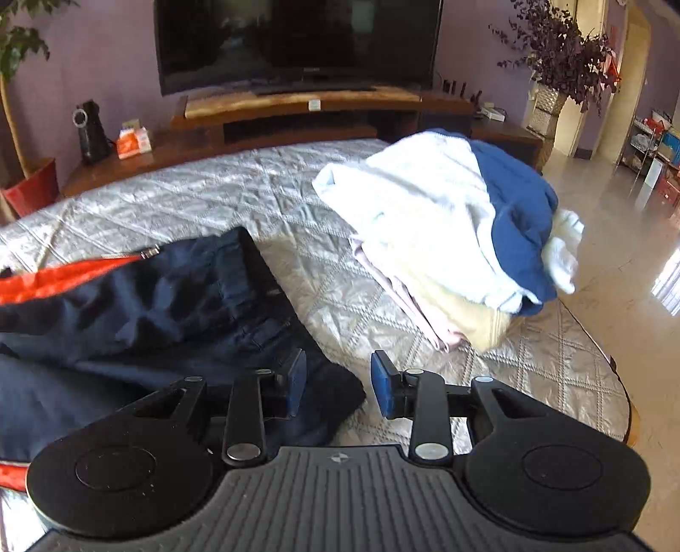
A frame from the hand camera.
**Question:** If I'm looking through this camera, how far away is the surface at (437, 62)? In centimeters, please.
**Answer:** Roughly 128.4 centimeters.

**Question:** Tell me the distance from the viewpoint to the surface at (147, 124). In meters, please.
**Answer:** Approximately 1.061 meters.

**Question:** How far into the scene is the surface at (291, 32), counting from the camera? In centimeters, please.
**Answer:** The camera is 83.4 centimeters from the surface at (291, 32).

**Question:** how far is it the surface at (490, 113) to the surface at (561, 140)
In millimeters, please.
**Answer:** It comes to 1336 millimeters.

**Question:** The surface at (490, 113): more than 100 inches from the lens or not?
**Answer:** nope

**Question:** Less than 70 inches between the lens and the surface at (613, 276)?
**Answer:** yep

